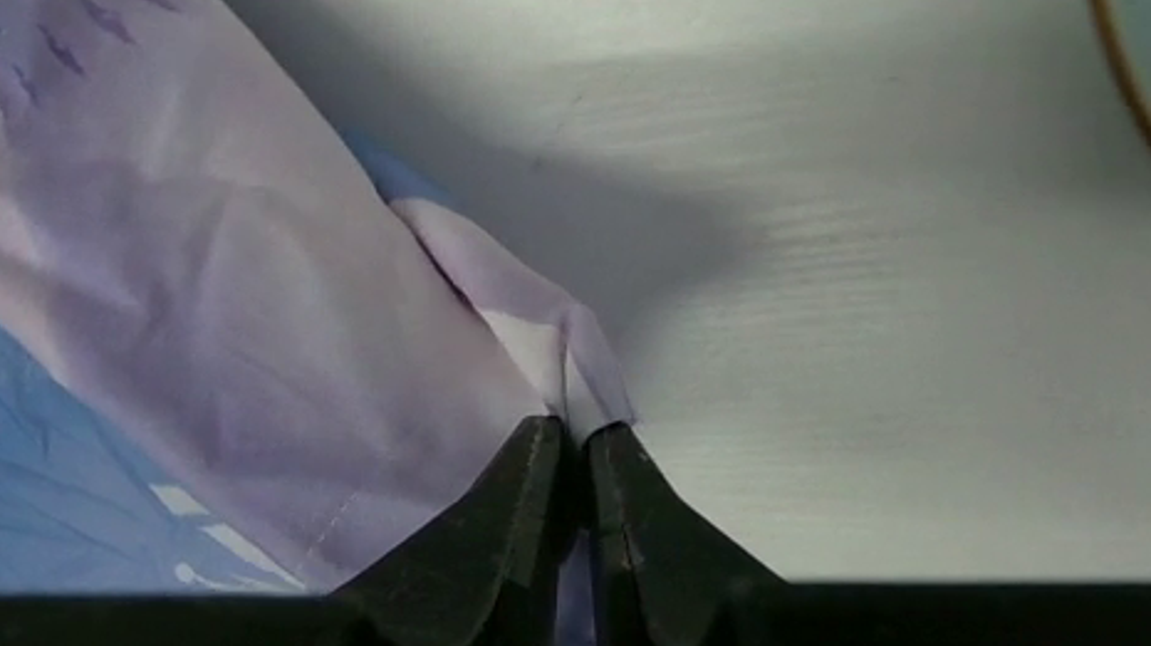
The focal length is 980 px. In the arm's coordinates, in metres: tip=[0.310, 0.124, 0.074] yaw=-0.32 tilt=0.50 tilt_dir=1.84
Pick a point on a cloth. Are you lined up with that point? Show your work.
Cloth: pixel (132, 335)
Spot straight below the gripper: (671, 264)
Offset right in the image ≈ -0.105 m
Offset up in the image ≈ -0.011 m
Image right, in the arm's axes = (cos(yaw), sin(yaw)) = (cos(-0.32), sin(-0.32)) = (0.949, -0.315)
Image up, in the arm's axes = (-sin(yaw), cos(yaw)) = (0.315, 0.949)
Move = offset right × image right + offset up × image up = -0.105 × (0.949, -0.315) + (-0.011) × (0.315, 0.949) = (-0.103, 0.023) m
Goal = tip + move = (0.310, 0.124) + (-0.103, 0.023) = (0.207, 0.147) m
Length of the move = √((-0.103)² + 0.023²) = 0.106 m
Lined up (within 0.02 m)? 0.106 ≥ 0.02, so no
